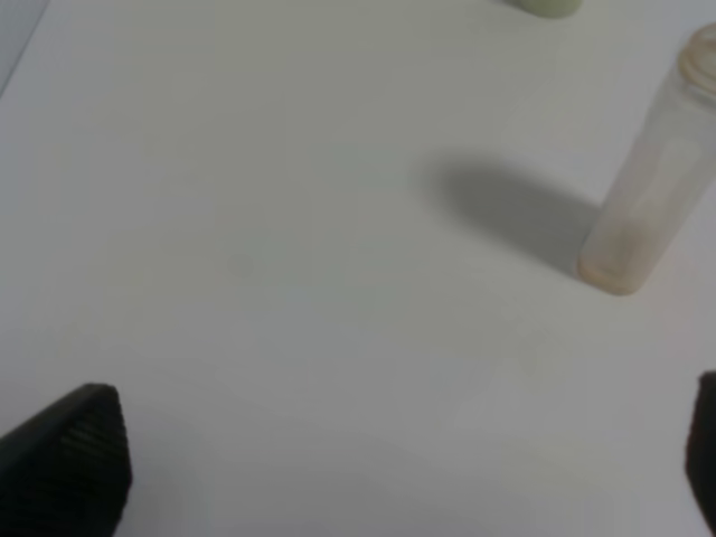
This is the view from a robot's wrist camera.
The estimated depth of the spot at (660, 355) from the camera is 15.1 in.
The camera is separated from the spot at (533, 308) by 15.5 in.
The spot at (16, 302) has a depth from the camera of 14.7 in.
In this image, the depth of the spot at (422, 24) is roughly 21.3 in.
